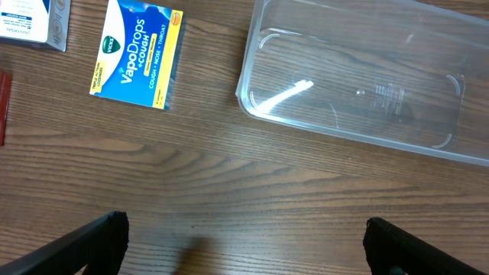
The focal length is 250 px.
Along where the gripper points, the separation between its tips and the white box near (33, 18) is 21 cm.
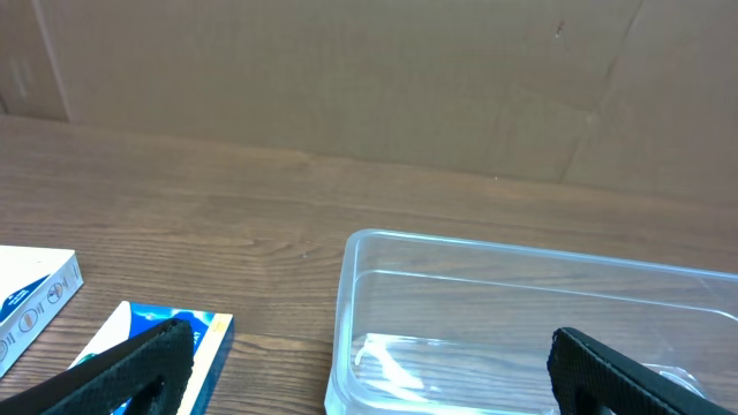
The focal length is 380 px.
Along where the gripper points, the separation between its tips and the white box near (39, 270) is 15 cm.
